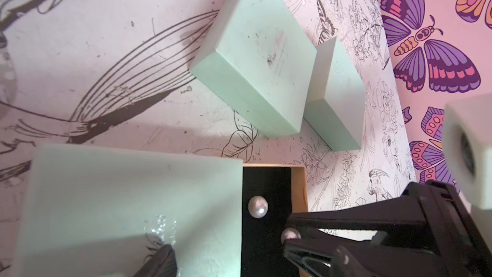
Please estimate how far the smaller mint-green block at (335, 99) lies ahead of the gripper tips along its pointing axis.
15.8 centimeters.
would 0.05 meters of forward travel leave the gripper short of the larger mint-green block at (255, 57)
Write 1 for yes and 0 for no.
1
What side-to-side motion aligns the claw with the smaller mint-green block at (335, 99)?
Right by 8.5 centimeters.
